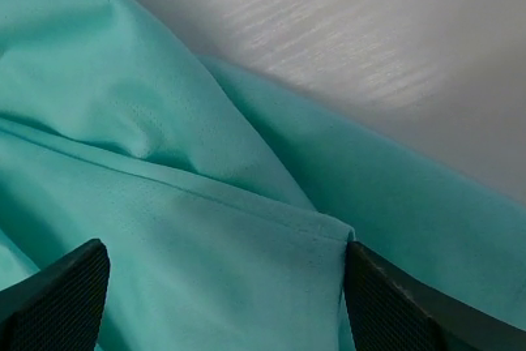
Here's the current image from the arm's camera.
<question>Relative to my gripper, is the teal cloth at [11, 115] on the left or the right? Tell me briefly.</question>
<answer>Pretty sure it's left.</answer>
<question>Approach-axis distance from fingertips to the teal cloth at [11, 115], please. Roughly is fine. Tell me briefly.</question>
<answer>Looks like 8cm.</answer>
